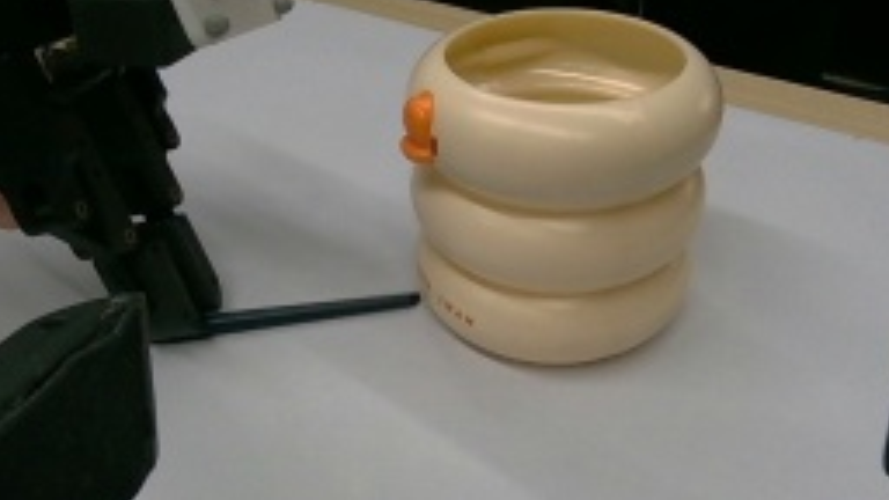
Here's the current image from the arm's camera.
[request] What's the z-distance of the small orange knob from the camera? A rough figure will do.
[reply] Roughly 229mm from the viewpoint.
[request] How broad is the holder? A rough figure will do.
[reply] 98mm, roughly.
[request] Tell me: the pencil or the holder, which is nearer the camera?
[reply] The holder is closer.
